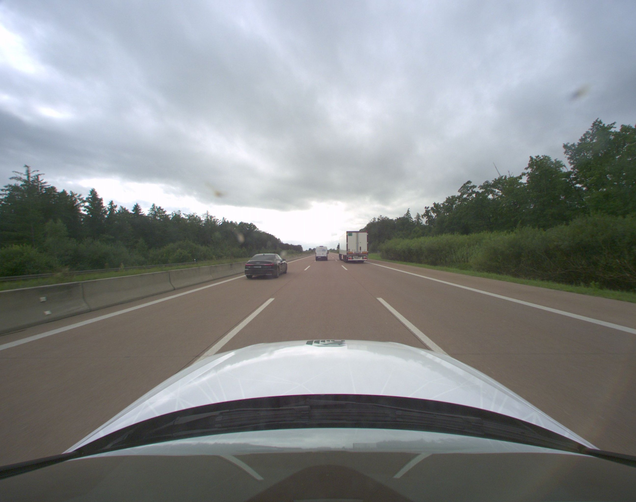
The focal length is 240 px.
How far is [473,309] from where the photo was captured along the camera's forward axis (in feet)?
19.9

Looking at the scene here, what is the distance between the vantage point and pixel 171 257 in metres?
67.2

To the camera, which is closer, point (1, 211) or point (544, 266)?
point (544, 266)

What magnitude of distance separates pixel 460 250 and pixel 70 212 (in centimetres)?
10970

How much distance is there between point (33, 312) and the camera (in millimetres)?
5254

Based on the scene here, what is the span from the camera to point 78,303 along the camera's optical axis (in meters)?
6.21

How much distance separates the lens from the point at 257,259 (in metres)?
11.1

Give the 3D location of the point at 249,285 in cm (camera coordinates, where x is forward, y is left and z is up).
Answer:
(1116, 340, -165)

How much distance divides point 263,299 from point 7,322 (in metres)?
5.28

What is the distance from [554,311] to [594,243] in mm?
9075

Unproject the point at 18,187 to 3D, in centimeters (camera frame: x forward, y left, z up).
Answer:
(5749, 7338, 1485)

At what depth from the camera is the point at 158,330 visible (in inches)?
187

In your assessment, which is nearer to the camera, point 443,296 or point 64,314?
point 64,314

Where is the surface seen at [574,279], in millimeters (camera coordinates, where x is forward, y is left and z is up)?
(12436, -13170, -1530)

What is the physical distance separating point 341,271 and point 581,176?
1522 inches

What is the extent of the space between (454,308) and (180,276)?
1078 cm

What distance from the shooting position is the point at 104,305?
268 inches

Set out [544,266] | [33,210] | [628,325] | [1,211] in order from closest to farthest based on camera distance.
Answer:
[628,325]
[544,266]
[33,210]
[1,211]

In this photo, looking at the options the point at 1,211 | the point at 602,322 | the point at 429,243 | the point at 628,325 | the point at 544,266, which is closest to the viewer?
the point at 628,325

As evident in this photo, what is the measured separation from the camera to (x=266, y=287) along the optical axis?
10.7 metres

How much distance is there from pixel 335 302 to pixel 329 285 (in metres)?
3.39

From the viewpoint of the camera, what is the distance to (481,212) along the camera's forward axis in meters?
47.0

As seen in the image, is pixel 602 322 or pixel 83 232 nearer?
pixel 602 322
